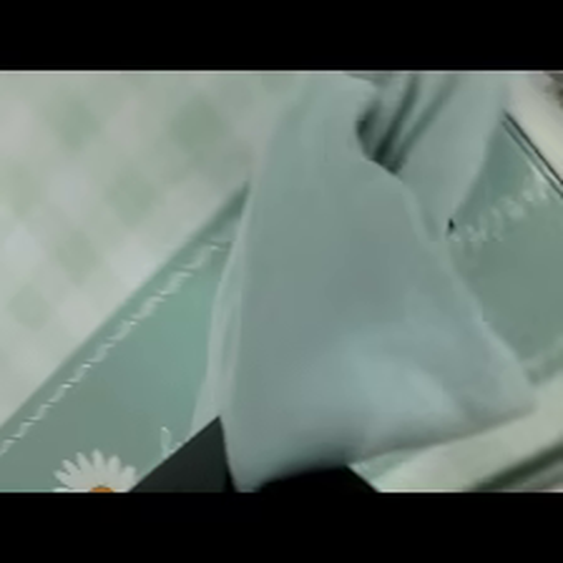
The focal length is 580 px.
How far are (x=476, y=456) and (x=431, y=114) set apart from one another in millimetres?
281

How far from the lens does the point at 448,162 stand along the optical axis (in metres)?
0.424

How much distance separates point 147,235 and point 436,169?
0.248 metres

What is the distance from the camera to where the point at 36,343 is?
58.2cm

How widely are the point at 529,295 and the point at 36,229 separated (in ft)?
1.411

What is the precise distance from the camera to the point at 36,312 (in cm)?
57.1

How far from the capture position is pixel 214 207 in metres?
0.491

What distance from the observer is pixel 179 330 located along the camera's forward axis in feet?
1.748

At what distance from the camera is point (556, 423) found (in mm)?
461

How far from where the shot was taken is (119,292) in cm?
54.0

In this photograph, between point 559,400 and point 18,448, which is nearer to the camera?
point 559,400

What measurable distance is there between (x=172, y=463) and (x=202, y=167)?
0.374 meters

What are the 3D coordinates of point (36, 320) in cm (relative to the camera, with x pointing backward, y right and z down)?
(-57.4, -20.7, 0.8)

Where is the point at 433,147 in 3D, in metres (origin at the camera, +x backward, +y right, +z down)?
(-0.424, 0.139, -0.122)

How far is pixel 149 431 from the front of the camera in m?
0.576

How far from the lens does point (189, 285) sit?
1.695ft

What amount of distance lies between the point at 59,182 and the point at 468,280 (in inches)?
14.31

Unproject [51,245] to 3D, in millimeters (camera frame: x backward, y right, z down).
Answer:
(-544, -182, -64)

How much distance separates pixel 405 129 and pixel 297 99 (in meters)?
0.085
